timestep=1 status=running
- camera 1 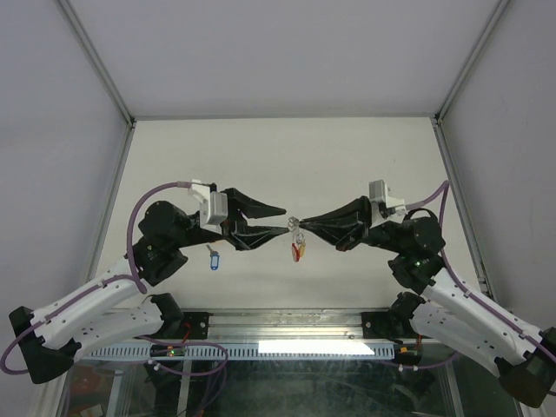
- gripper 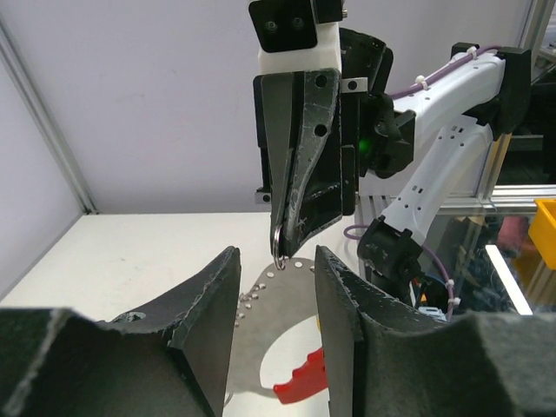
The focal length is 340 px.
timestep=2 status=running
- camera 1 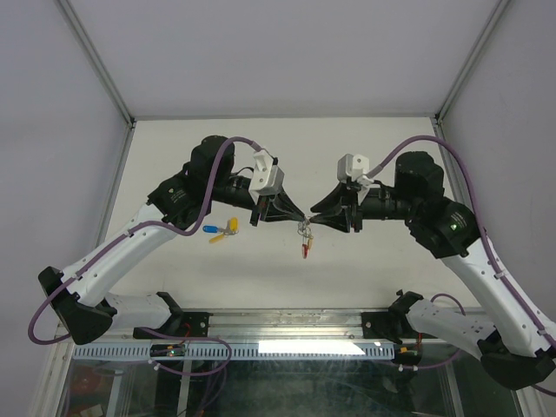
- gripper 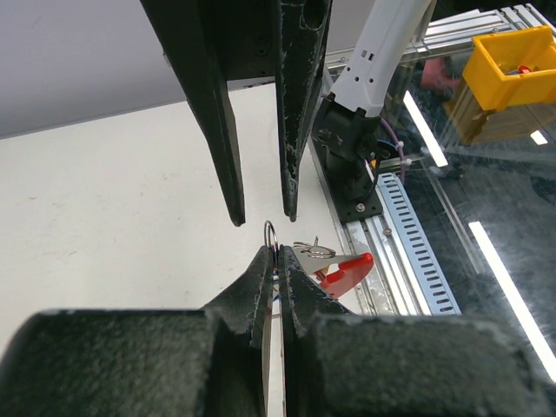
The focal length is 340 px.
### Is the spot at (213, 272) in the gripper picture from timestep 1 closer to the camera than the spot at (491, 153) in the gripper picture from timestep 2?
yes

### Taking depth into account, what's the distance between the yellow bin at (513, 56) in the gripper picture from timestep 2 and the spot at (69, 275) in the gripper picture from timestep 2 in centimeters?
87.2 cm

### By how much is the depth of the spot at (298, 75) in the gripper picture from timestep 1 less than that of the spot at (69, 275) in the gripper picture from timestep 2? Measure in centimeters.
28.9 cm

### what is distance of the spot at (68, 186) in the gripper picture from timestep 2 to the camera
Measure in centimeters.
60.0 cm

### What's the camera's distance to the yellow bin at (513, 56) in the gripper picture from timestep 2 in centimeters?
64.2 cm

